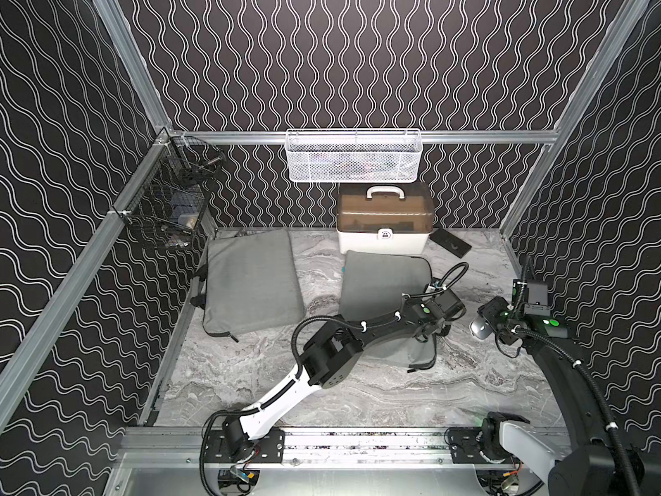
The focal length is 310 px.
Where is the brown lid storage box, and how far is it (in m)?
(381, 218), 0.982 m
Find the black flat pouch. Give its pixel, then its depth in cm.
(452, 244), 115.5 cm
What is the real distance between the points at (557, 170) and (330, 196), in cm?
75.6
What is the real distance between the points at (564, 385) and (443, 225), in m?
0.858
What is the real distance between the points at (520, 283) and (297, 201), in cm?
81.6
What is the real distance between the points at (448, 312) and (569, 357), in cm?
27.6
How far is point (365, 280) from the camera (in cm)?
103.5
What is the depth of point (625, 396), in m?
0.718
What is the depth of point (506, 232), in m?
1.248
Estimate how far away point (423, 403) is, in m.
0.827
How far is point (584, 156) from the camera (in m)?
0.866
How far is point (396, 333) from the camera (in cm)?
65.7
